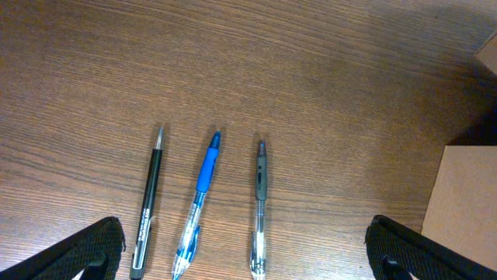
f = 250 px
- If you reflected this image in a mirror held along its side edge, would the reflection show the grey pen at pixel (258, 252) to the right or left of the black pen at pixel (140, 250)? Format: JSON
- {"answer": "left"}
- Counting pixel columns from the left edge, does the grey pen at pixel (258, 252) sit in a higher-numbered column than the black pen at pixel (140, 250)? Format: JSON
- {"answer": "yes"}
